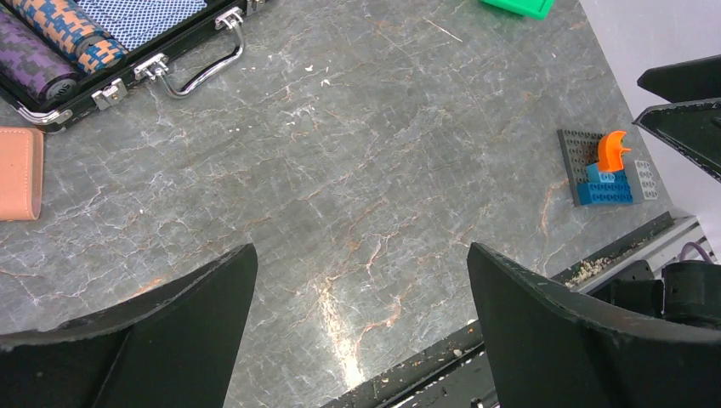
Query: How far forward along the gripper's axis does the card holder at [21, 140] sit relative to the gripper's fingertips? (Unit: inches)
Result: approx. 5.7 inches
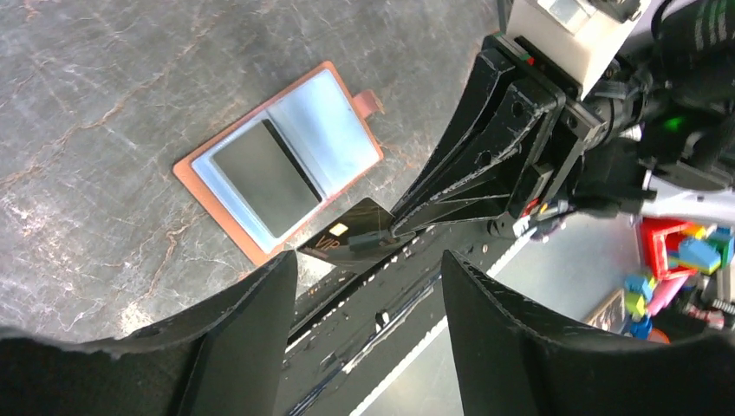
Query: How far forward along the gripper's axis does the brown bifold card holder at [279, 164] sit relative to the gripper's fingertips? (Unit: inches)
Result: approx. 5.7 inches
